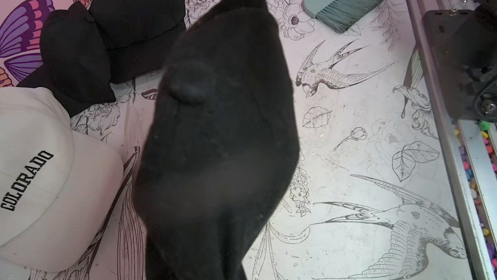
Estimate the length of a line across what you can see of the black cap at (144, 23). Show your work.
Physical span ≈ 16.1 cm
Opposite edges: (102, 36), (185, 11)
Span in the image = √((185 - 102)² + (36 - 11)²) = 87 px
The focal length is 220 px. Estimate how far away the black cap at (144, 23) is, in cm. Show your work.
Distance from the camera = focal length · physical span / span in the image = 220 · 16.1 / 87 = 40.7 cm
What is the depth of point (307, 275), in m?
0.248
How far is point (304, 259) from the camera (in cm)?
25.5
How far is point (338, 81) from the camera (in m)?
0.354
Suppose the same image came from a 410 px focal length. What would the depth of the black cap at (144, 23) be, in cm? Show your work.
Distance from the camera = focal length · physical span / span in the image = 410 · 16.1 / 87 = 75.9 cm
